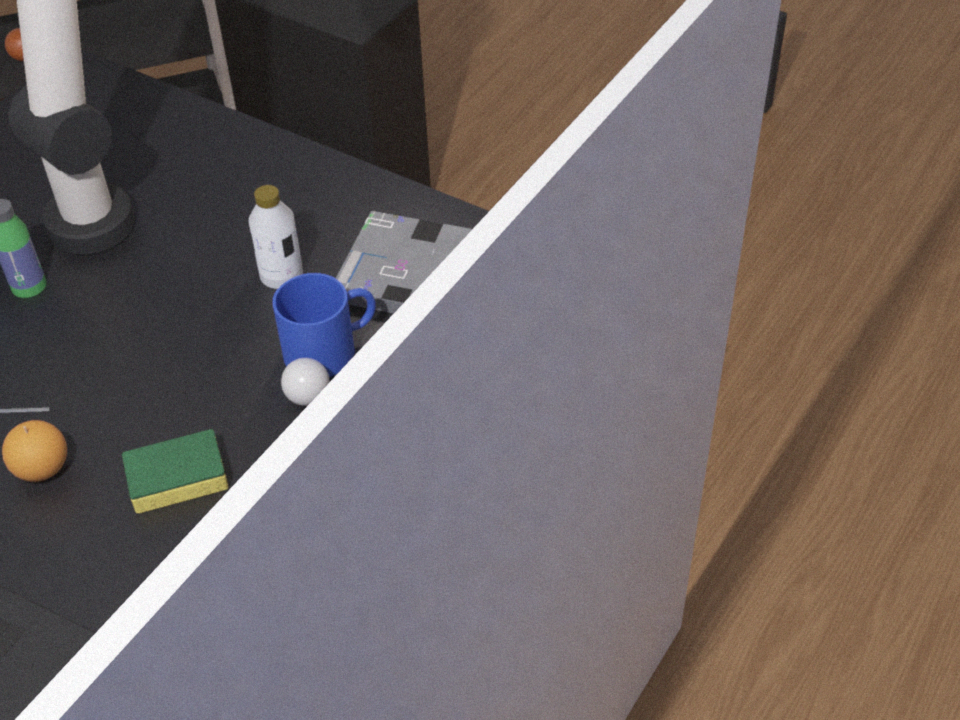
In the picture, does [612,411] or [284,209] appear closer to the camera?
[612,411]

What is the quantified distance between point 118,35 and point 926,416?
168.3 centimetres

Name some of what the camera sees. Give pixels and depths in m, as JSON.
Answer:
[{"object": "ball", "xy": [304, 380], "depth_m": 1.562}, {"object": "mug", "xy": [315, 307], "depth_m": 1.661}]

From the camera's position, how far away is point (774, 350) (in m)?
2.713

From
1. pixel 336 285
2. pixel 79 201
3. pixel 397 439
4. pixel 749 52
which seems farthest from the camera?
pixel 79 201

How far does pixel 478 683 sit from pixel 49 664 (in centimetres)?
43.9

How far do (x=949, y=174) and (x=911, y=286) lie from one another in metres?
0.400

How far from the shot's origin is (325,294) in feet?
5.385

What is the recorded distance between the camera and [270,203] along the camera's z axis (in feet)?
5.423

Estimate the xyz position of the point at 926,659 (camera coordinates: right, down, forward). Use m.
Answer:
(0.746, 0.500, 2.230)

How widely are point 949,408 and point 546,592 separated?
4.612ft

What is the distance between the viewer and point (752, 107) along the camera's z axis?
1443mm

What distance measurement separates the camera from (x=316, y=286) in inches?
64.33

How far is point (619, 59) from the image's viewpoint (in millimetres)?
3410

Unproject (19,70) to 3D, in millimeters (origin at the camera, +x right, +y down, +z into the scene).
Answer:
(-816, -513, 2367)

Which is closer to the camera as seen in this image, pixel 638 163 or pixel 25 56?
pixel 638 163

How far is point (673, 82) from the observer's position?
1.197m

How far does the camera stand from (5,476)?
5.057ft
